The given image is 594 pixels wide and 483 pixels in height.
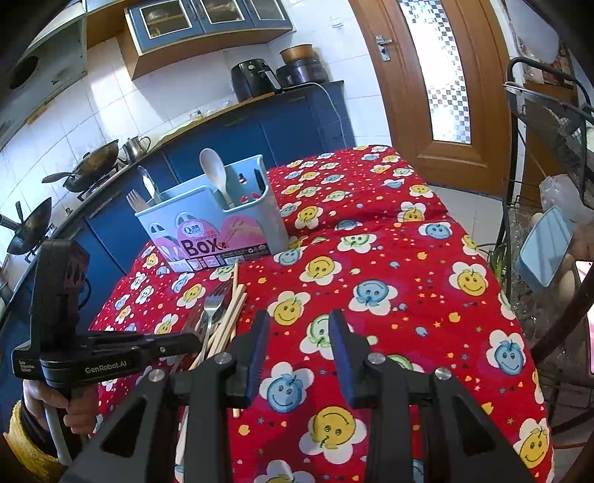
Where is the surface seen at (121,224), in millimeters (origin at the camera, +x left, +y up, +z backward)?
(631, 122, -629)

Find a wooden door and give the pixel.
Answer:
[446,74]

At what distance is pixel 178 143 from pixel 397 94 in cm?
123.6

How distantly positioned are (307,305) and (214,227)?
141 millimetres

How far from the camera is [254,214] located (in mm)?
240

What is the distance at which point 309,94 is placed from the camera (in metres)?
1.066

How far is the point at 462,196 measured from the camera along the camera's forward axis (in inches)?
44.20

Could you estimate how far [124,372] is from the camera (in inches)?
3.98

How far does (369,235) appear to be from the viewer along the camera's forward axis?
229mm

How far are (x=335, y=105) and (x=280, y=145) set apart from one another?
1.922ft

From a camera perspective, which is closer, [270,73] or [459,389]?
[459,389]

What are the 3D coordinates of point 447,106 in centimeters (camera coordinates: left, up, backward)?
(-86.1, 87.0, -87.2)

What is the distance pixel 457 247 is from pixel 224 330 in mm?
230

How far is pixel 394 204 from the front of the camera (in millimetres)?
267

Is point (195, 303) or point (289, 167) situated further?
point (289, 167)

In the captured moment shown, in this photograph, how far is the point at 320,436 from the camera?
10.6 cm

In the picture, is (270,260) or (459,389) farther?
(270,260)

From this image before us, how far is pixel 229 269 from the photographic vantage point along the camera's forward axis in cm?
27.4
